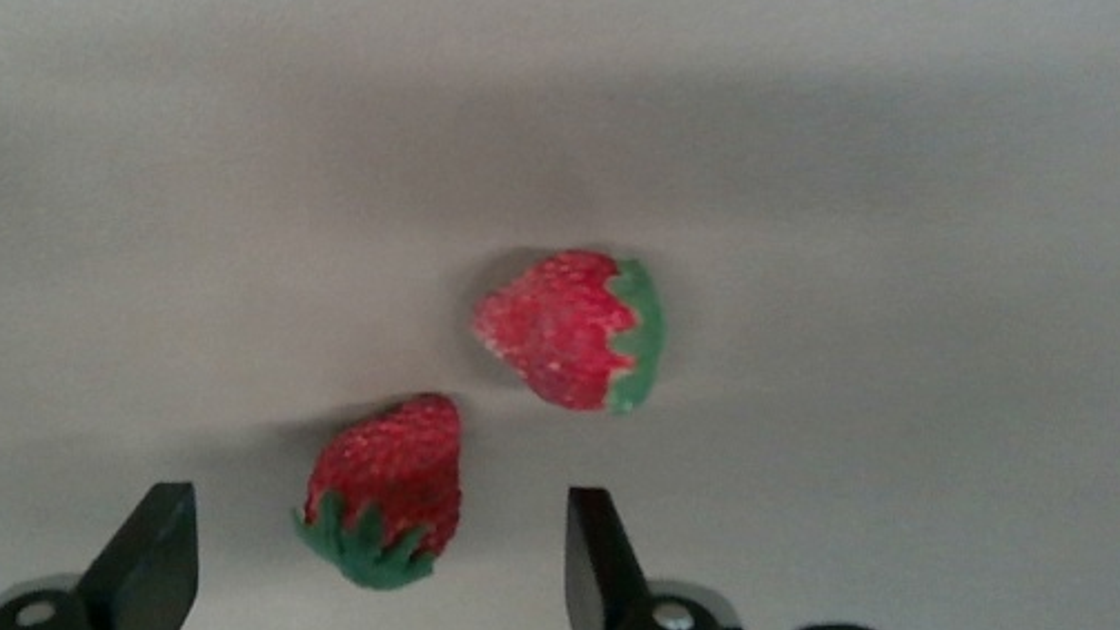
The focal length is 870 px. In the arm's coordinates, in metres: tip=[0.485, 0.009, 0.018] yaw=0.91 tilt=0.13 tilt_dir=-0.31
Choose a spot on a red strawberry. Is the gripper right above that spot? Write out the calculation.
Red strawberry: pixel (381, 501)
Spot straight below the gripper: (387, 510)
Offset right in the image ≈ -0.001 m
Offset up in the image ≈ 0.002 m
Image right, in the arm's axes = (cos(yaw), sin(yaw)) = (cos(0.91), sin(0.91)) = (0.614, 0.790)
Image up, in the arm's axes = (-sin(yaw), cos(yaw)) = (-0.790, 0.614)
Move = offset right × image right + offset up × image up = -0.001 × (0.614, 0.790) + 0.002 × (-0.790, 0.614) = (-0.002, 0.000) m
New position = tip + move = (0.485, 0.009) + (-0.002, 0.000) = (0.483, 0.009) m
Distance to move = √((-0.002)² + 0.000²) = 0.002 m
Lined up (within 0.02 m)? 0.002 < 0.02, so yes
